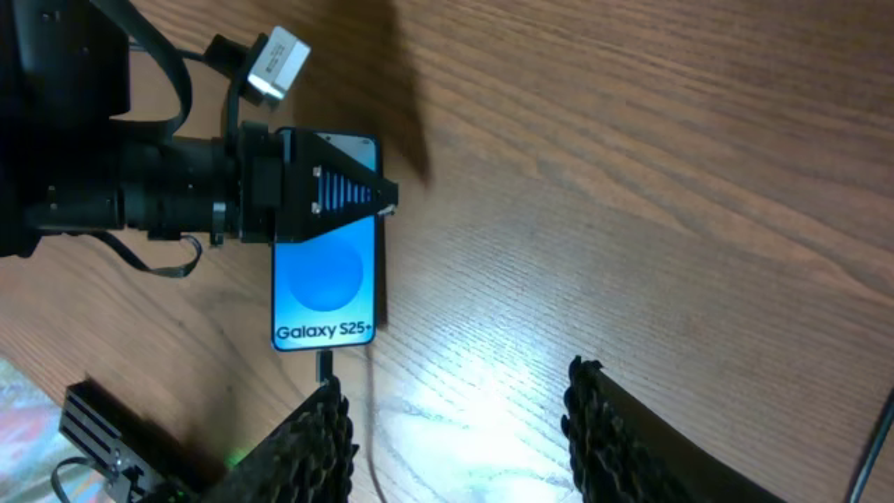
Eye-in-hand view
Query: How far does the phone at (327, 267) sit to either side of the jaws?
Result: 8 centimeters left
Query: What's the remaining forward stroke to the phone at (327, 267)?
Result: 21 centimeters
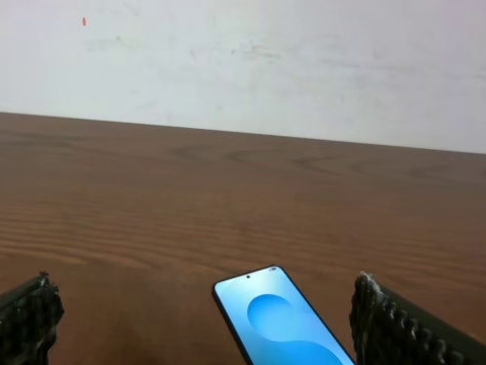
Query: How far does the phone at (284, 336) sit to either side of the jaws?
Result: 6 centimeters right
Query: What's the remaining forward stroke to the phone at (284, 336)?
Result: 11 centimeters
